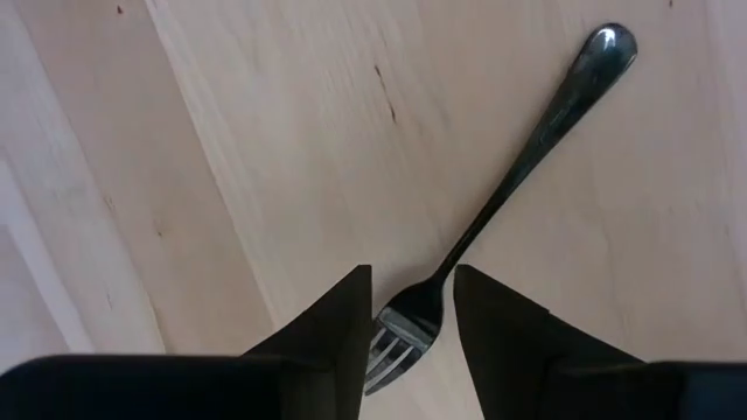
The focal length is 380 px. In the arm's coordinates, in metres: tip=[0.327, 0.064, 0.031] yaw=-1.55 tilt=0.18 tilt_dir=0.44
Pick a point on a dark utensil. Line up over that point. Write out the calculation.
Dark utensil: at (409, 320)
Spot straight below the gripper: (410, 241)
Offset right in the image ~ 0.000 m
Offset up in the image ~ -0.029 m
Image right, in the arm's axes = (cos(yaw), sin(yaw)) = (cos(-1.55), sin(-1.55)) = (0.021, -1.000)
Image up, in the arm's axes = (-sin(yaw), cos(yaw)) = (1.000, 0.021)
Move = offset right * image right + offset up * image up = 0.000 * (0.021, -1.000) + (-0.029) * (1.000, 0.021) = (-0.029, -0.001) m
Goal = tip + move = (0.327, 0.064) + (-0.029, -0.001) = (0.298, 0.063) m
Length of the move = sqrt((-0.029)**2 + (-0.001)**2) = 0.029 m
Lined up before moving (within 0.02 m)? 0.029 >= 0.02, so no
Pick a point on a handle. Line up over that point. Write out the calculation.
Handle: at (608, 53)
Spot straight below the gripper: (410, 241)
Offset right in the image ~ 0.068 m
Offset up in the image ~ 0.070 m
Image right, in the arm's axes = (cos(yaw), sin(yaw)) = (cos(-1.55), sin(-1.55)) = (0.021, -1.000)
Image up, in the arm's axes = (-sin(yaw), cos(yaw)) = (1.000, 0.021)
Move = offset right * image right + offset up * image up = 0.068 * (0.021, -1.000) + 0.070 * (1.000, 0.021) = (0.071, -0.067) m
Goal = tip + move = (0.327, 0.064) + (0.071, -0.067) = (0.398, -0.003) m
Length of the move = sqrt(0.071**2 + (-0.067)**2) = 0.098 m
Lined up before moving (within 0.02 m)? 0.098 >= 0.02, so no
